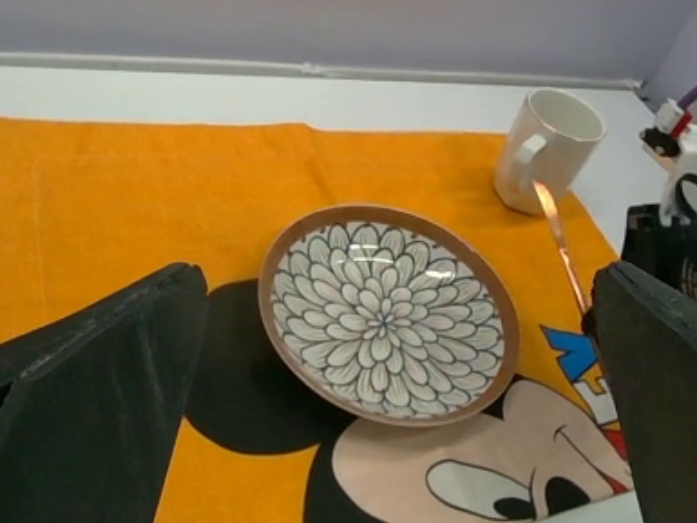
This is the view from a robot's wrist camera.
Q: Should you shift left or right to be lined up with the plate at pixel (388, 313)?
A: Easy: left.
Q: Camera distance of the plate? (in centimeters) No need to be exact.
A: 56 centimeters, roughly.
